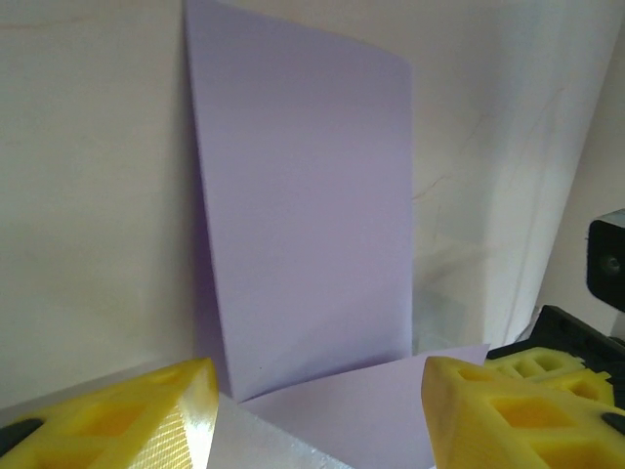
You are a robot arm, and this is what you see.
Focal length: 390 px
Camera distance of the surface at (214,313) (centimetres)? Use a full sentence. The surface at (214,313) is at a depth of 11.4 centimetres.
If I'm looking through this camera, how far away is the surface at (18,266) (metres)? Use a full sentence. The surface at (18,266) appears at a camera distance of 0.074 metres.
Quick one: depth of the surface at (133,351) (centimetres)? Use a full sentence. The distance between the lens and the surface at (133,351) is 9.7 centimetres.
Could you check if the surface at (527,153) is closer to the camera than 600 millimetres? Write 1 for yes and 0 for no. 1
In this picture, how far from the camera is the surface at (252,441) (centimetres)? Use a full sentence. The surface at (252,441) has a depth from the camera of 14.5 centimetres.
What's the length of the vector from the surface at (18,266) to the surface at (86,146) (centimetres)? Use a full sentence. The vector from the surface at (18,266) to the surface at (86,146) has a length of 2.7 centimetres.
